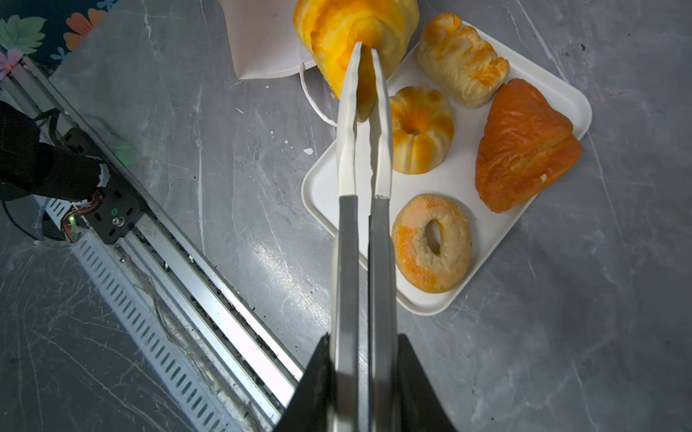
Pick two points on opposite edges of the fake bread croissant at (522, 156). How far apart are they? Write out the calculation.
Physical size ≈ 9.1 cm
Edges: (488, 117), (547, 185)
Apparent size = √((547 − 488)² + (185 − 117)²) = 90 px
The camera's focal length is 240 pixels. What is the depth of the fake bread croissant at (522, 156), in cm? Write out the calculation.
Distance = focal length × physical size ÷ apparent size = 240 × 9.1 ÷ 90 = 24.3 cm
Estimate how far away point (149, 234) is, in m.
0.340
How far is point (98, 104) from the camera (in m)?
0.401
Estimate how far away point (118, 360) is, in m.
0.306
